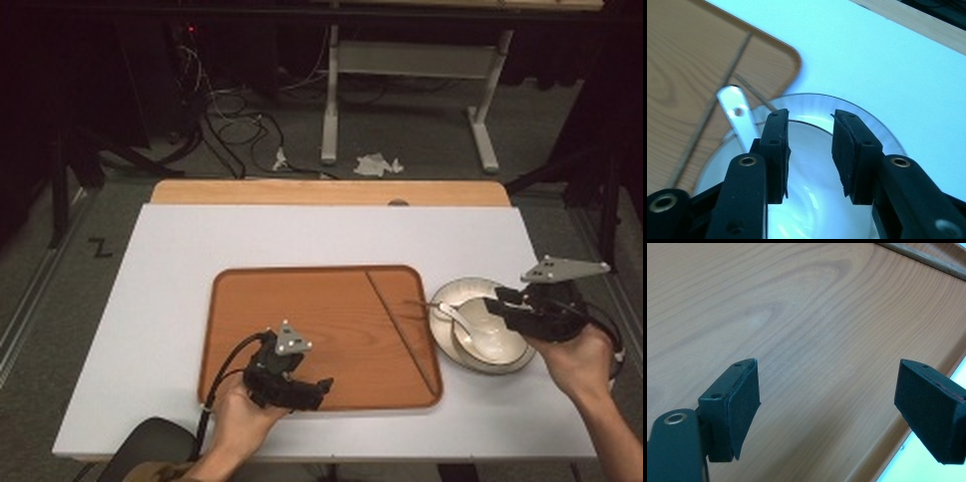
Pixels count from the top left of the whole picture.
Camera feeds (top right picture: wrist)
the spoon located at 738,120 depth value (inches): 5.8
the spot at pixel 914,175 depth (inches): 2.6
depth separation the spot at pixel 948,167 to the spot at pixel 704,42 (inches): 1.6
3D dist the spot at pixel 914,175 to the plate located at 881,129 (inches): 6.3
